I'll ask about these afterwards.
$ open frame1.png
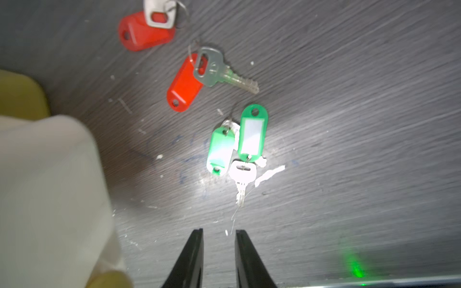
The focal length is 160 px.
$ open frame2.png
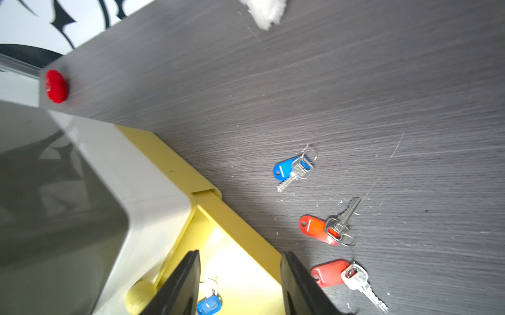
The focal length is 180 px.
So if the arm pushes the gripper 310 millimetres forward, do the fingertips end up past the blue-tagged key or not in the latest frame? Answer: Yes
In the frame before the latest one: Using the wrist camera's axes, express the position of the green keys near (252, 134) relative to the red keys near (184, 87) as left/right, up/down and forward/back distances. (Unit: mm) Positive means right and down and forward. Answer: (56, 36, 2)
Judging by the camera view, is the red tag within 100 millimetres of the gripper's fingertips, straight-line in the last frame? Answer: No
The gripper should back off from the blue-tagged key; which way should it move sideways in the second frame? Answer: left
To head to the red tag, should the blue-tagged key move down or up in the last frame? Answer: down
